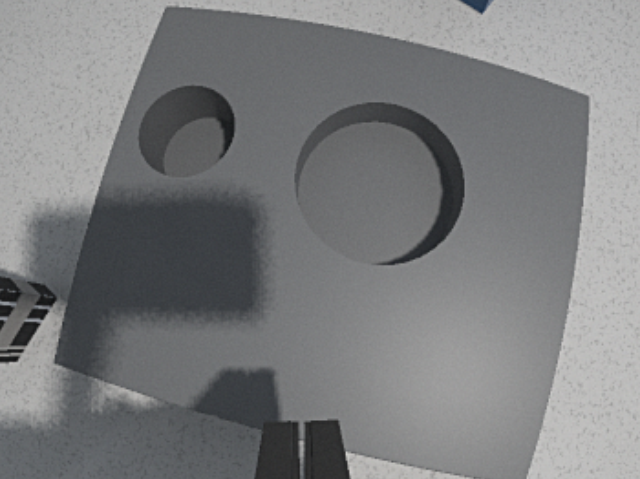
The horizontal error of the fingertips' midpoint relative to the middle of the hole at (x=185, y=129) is 10 cm.
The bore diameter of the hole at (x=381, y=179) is 5 cm.
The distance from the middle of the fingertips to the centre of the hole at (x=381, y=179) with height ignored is 8 cm.
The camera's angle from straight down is 11°.
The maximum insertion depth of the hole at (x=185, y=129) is 3 cm.
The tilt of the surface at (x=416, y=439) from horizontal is 0°.
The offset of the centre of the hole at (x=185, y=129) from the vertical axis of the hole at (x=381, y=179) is 7 cm.
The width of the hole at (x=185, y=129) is 3 cm.
